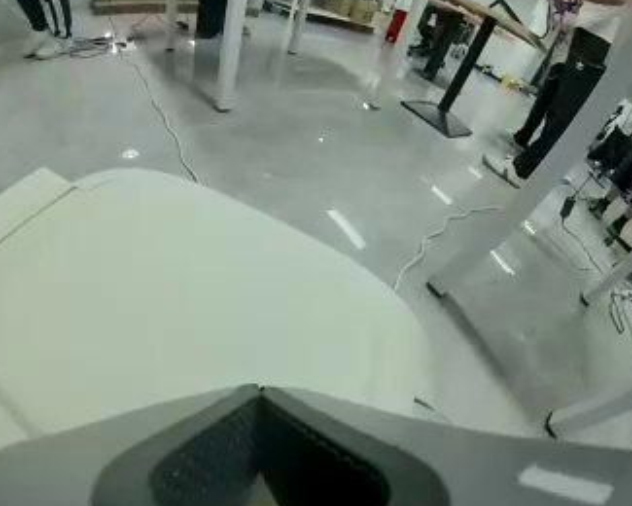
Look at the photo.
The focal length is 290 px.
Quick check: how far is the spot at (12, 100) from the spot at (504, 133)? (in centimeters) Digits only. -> 332.4
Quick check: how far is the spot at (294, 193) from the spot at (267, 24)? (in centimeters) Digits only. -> 272.8
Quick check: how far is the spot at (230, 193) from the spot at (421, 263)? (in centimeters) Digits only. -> 57.8
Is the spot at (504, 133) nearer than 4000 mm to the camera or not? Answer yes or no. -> yes
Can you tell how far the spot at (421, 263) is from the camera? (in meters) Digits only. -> 0.854
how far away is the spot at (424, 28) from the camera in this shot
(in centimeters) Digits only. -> 331.7
